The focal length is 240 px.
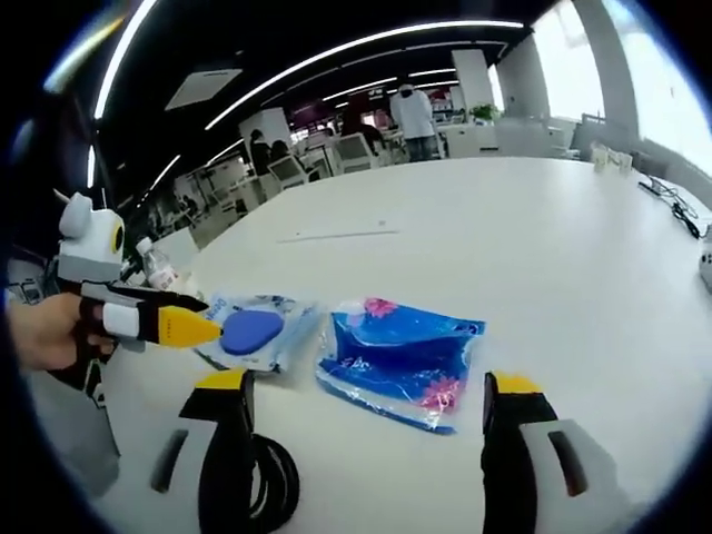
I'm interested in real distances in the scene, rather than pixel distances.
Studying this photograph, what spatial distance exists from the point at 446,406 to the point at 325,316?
0.561 ft

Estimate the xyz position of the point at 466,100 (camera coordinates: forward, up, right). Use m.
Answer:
(3.823, 3.770, 2.210)

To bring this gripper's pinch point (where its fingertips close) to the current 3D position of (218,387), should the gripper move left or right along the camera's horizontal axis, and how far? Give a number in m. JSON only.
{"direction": "left", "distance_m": 0.076}

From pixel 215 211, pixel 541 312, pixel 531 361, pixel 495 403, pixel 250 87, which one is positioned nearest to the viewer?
pixel 495 403

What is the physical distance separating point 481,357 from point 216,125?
6.689 metres

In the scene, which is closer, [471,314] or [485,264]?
[471,314]

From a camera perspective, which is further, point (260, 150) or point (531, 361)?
point (260, 150)

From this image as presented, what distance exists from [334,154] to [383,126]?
92.8 cm

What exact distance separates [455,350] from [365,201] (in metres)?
0.492

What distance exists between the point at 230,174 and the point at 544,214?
625.6 cm

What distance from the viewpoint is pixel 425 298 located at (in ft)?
0.826

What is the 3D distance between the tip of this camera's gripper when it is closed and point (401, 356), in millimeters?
54

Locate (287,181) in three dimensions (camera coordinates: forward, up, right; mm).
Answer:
(2793, 1166, -1039)

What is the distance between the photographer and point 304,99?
4.564 metres

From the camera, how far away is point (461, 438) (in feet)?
0.406

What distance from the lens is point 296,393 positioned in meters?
0.191

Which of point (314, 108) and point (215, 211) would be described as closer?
point (314, 108)

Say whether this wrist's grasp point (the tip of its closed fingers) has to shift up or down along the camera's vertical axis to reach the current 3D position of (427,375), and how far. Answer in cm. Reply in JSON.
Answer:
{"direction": "down", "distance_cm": 2.8}

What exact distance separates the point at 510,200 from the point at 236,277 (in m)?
0.582

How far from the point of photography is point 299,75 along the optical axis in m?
3.686

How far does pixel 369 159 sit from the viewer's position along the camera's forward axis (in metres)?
2.389

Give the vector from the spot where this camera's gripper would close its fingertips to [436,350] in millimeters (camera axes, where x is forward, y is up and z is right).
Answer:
(36, -5, 41)

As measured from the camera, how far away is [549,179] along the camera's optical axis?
1.493 ft

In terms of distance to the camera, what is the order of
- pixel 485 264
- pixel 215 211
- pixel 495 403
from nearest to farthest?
pixel 495 403
pixel 485 264
pixel 215 211

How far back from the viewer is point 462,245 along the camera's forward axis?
1.037 feet

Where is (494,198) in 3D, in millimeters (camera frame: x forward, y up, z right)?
(421, 151, 267)

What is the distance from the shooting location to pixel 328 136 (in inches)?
126.56
